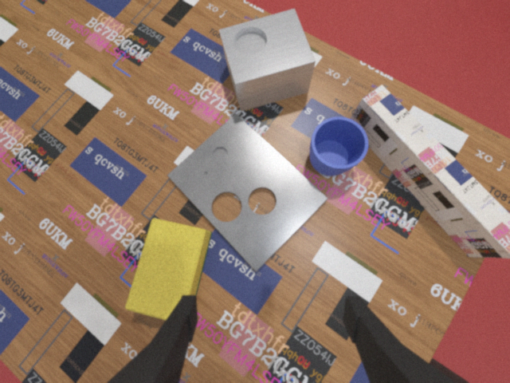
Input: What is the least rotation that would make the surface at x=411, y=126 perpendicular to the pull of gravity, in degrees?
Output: Approx. 0°
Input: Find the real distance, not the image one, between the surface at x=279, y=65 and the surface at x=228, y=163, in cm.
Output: Approx. 14.0 cm
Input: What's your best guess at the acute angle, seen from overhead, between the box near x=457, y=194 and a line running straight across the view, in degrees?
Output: Approx. 55°
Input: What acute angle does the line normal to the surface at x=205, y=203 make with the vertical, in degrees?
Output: Approx. 0°
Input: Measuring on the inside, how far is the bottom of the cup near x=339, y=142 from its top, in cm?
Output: Approx. 4.8 cm
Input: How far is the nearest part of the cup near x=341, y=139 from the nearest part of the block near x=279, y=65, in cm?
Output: Approx. 7.3 cm
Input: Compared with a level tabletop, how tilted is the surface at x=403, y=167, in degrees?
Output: Approx. 90°
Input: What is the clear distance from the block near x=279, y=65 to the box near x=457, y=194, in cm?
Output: Approx. 7.4 cm
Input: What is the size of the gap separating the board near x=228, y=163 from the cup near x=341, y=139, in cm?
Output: Approx. 1.8 cm
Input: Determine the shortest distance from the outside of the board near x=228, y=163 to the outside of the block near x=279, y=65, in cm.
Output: Approx. 1.0 cm
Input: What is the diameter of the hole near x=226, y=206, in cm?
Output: Approx. 4.1 cm
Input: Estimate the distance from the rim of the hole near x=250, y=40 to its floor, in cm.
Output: Approx. 0.8 cm
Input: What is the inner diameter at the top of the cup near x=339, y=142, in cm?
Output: Approx. 5.9 cm
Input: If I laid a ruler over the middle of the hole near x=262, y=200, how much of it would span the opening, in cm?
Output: Approx. 3.7 cm
